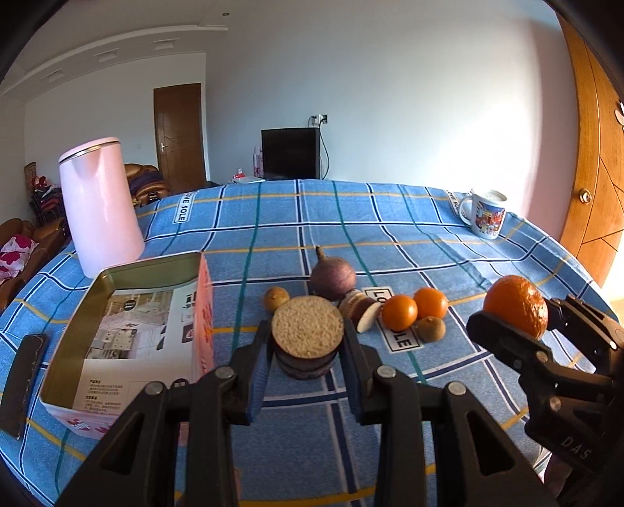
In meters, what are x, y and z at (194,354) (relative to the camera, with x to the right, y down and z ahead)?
(-0.074, 0.059, 0.140)

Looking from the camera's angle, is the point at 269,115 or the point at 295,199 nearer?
the point at 295,199

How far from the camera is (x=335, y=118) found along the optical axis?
150.4 cm

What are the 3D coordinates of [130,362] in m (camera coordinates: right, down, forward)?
(-0.166, 0.091, 0.167)

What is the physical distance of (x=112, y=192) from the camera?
10.62 inches

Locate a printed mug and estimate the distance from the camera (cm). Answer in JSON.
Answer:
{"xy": [486, 213], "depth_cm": 39.4}

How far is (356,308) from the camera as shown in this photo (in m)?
0.208

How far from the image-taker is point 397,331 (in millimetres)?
217

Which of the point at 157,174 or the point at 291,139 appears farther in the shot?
the point at 157,174

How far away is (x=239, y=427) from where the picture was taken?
0.137 meters

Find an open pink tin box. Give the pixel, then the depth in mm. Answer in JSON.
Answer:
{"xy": [117, 328], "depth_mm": 202}

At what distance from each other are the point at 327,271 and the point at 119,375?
232 millimetres

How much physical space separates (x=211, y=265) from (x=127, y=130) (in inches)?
167.95

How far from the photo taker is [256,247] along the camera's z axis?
0.363 m

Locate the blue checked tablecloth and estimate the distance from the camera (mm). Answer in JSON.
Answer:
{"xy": [390, 234], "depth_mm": 409}

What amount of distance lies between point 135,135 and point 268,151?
9.305 feet

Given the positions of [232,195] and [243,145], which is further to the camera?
[243,145]

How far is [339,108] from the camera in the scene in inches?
56.71

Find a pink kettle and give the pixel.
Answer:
(100, 207)

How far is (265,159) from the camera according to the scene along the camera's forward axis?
207.9 centimetres

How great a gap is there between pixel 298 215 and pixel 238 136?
2.958 m

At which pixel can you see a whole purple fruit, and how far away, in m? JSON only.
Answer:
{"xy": [332, 279], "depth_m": 0.236}
